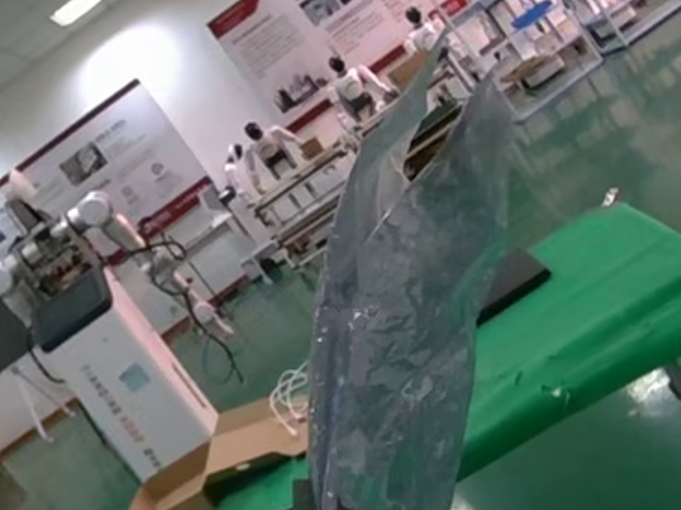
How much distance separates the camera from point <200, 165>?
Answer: Depth: 943.5 centimeters.
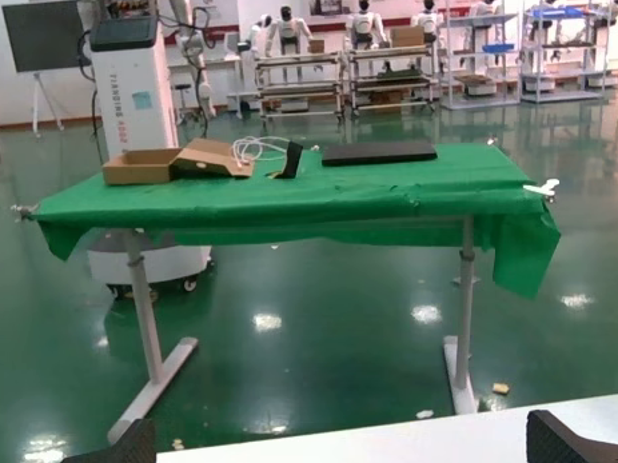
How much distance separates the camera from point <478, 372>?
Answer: Depth: 175.0 centimeters.
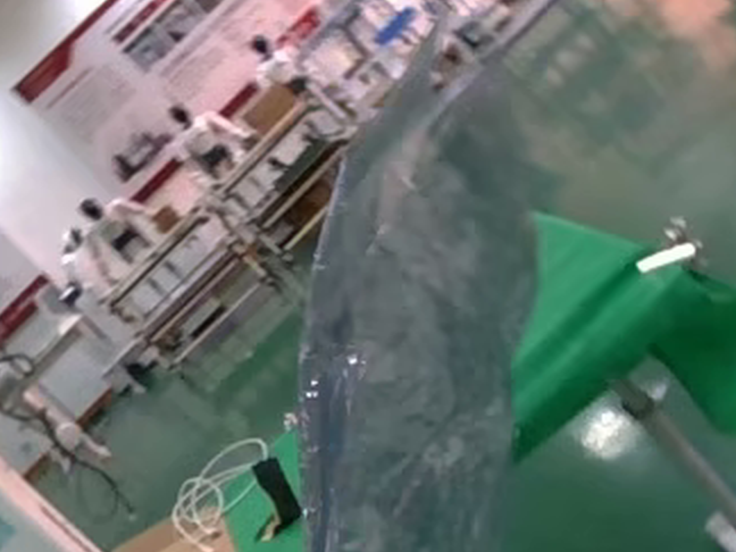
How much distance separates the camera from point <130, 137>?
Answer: Depth: 880.8 centimeters.
